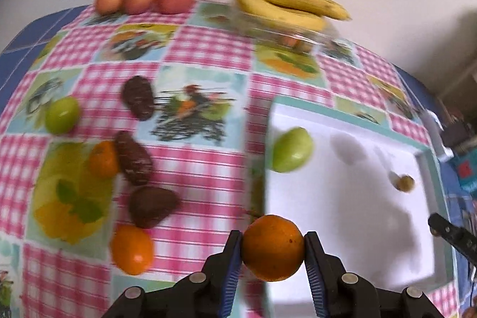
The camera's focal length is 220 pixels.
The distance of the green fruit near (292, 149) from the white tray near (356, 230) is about 12 cm.
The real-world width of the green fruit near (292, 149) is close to 5 cm.
